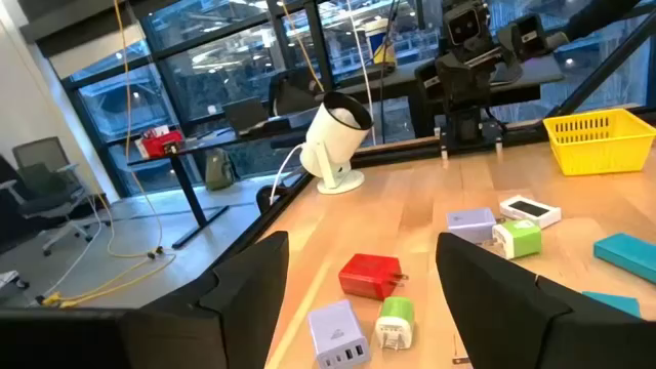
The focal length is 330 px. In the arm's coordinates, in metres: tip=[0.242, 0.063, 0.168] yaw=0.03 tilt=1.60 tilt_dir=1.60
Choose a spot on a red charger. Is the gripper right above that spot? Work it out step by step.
Red charger: at (370, 276)
Spot straight below the gripper: below the picture
Gap right in the picture ≈ -0.004 m
Gap up in the picture ≈ 0.211 m
Picture right, in the arm's axes = (cos(yaw), sin(yaw)) = (cos(0.03), sin(0.03)) = (1.000, 0.030)
Picture up, in the arm's axes = (-sin(yaw), cos(yaw)) = (-0.030, 1.000)
Move = gap right × picture right + gap up × picture up = -0.004 × (1.000, 0.030) + 0.211 × (-0.030, 1.000) = (-0.010, 0.211) m
Goal = tip + move = (0.242, 0.063) + (-0.010, 0.211) = (0.232, 0.274) m
Length of the move = √((-0.010)² + 0.211²) = 0.211 m
Lined up (within 0.02 m)? 0.211 ≥ 0.02, so no
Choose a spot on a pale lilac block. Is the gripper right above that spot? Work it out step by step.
Pale lilac block: at (336, 335)
Spot straight below the gripper: below the picture
Gap right in the picture ≈ -0.043 m
Gap up in the picture ≈ 0.136 m
Picture right, in the arm's axes = (cos(yaw), sin(yaw)) = (cos(0.03), sin(0.03)) = (1.000, 0.030)
Picture up, in the arm's axes = (-sin(yaw), cos(yaw)) = (-0.030, 1.000)
Move = gap right × picture right + gap up × picture up = -0.043 × (1.000, 0.030) + 0.136 × (-0.030, 1.000) = (-0.047, 0.135) m
Goal = tip + move = (0.242, 0.063) + (-0.047, 0.135) = (0.195, 0.198) m
Length of the move = √((-0.047)² + 0.135²) = 0.143 m
Lined up (within 0.02 m)? 0.143 ≥ 0.02, so no
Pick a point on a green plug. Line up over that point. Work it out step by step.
Green plug: at (395, 318)
Spot straight below the gripper: below the picture
Gap right in the picture ≈ 0.010 m
Gap up in the picture ≈ 0.141 m
Picture right, in the arm's axes = (cos(yaw), sin(yaw)) = (cos(0.03), sin(0.03)) = (1.000, 0.030)
Picture up, in the arm's axes = (-sin(yaw), cos(yaw)) = (-0.030, 1.000)
Move = gap right × picture right + gap up × picture up = 0.010 × (1.000, 0.030) + 0.141 × (-0.030, 1.000) = (0.006, 0.141) m
Goal = tip + move = (0.242, 0.063) + (0.006, 0.141) = (0.248, 0.204) m
Length of the move = √(0.006² + 0.141²) = 0.141 m
Already lined up (within 0.02 m)? 0.141 ≥ 0.02, so no
